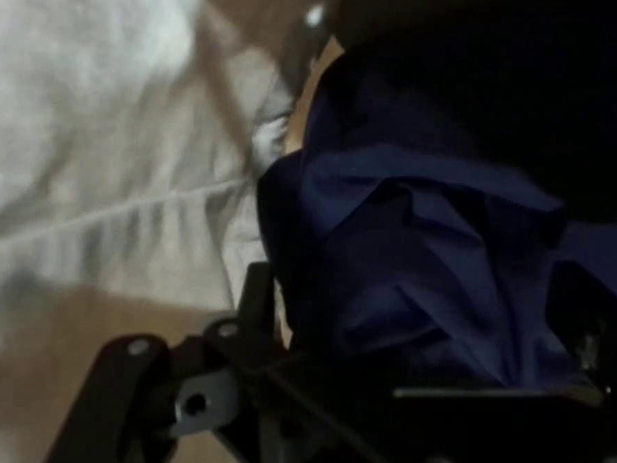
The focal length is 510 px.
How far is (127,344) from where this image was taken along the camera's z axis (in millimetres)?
107

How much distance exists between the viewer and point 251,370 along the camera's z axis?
97 mm

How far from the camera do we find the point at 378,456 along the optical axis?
71 millimetres

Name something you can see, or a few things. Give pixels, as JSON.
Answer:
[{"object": "pale bag", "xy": [77, 234]}, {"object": "dark cloth", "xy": [458, 256]}]

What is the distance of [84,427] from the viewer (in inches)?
3.37

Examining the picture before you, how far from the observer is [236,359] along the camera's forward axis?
10.4 centimetres

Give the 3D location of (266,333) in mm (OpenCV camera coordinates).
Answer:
(-11, 26, 130)

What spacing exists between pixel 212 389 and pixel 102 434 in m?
0.032

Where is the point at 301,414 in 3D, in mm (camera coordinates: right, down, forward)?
(-1, 31, 85)

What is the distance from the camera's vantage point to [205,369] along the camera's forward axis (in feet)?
0.367

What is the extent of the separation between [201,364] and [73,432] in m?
0.032

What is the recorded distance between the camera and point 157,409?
0.108m

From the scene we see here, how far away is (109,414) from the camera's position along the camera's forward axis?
89 mm
